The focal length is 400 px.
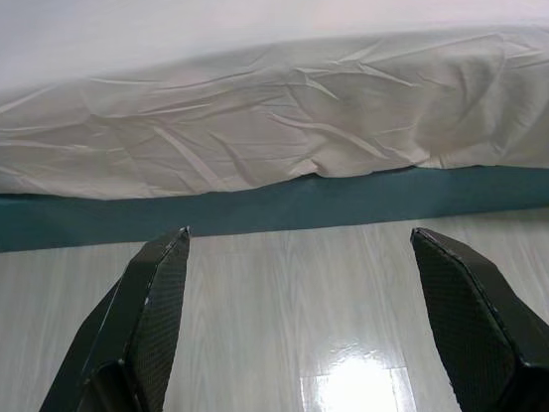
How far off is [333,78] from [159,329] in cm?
44.5

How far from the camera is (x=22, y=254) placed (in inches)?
32.39

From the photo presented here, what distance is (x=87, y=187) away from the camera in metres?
0.607

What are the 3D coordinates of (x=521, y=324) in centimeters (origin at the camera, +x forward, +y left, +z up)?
(7.3, -4.4, -2.1)

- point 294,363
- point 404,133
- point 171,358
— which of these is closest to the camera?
point 171,358

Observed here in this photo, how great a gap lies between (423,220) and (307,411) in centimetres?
43.2

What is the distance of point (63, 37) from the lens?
1.674 ft

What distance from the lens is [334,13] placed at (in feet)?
1.581

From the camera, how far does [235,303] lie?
0.771m

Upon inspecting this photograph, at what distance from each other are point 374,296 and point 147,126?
517mm

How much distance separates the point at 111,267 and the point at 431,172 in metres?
0.624

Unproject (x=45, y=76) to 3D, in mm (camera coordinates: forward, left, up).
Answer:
(475, 275, 155)

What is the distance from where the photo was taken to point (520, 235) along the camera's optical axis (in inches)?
33.34

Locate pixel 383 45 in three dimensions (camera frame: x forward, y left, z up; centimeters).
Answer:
(46.6, -12.7, 18.7)

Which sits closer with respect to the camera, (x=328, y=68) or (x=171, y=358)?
(x=171, y=358)

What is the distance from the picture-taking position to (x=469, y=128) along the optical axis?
57.2 cm

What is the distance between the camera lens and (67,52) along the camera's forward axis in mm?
494

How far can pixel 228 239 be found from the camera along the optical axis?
831mm

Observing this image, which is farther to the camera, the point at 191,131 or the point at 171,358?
the point at 191,131

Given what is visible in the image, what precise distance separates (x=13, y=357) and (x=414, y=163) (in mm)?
781

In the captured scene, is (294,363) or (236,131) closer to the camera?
(236,131)

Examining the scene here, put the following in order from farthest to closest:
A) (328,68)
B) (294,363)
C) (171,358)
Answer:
(294,363)
(328,68)
(171,358)

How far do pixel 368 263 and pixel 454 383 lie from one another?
734 mm
